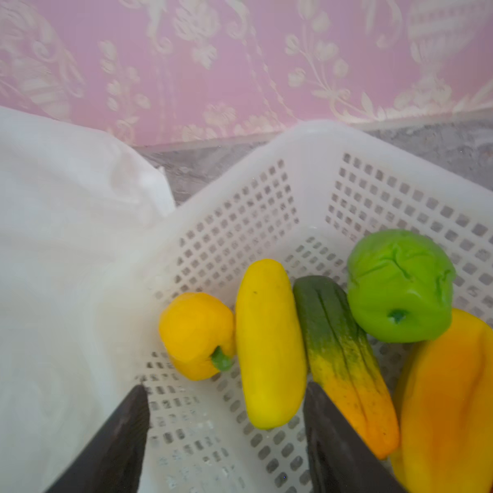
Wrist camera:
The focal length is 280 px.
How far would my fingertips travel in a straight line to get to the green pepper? 15.9 centimeters, roughly.
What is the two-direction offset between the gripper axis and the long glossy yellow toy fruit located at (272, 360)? Move the gripper 3.8 centimeters right and 8.1 centimeters down.
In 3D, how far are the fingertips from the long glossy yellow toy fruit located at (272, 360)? Around 12.3 centimeters, I'd say.
